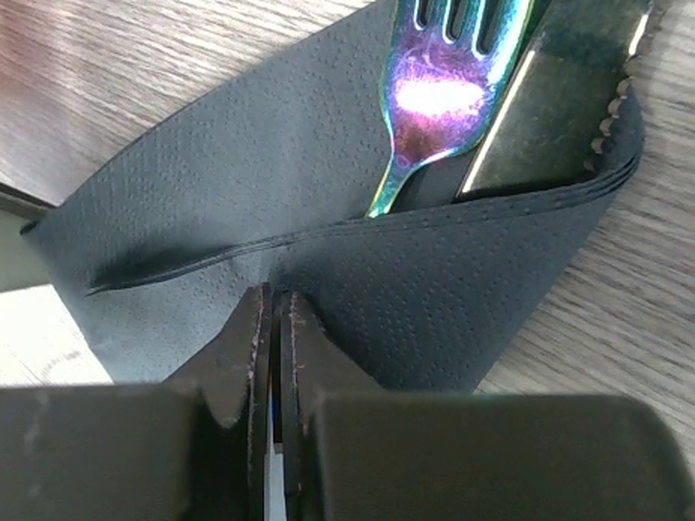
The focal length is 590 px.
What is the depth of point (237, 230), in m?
0.148
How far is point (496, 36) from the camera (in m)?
0.093
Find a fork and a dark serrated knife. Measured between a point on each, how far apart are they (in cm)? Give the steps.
Fork: pixel (443, 78), depth: about 10.0 cm
Dark serrated knife: pixel (599, 21), depth: about 8.3 cm
Offset across the image: about 1.8 cm
Depth offset = 10.0 - 8.3 = 1.7 cm
Straight-line distance = sqrt(offset across the image^2 + depth offset^2) = sqrt(1.8^2 + 1.7^2) = 2.5 cm
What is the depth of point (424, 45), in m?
0.101
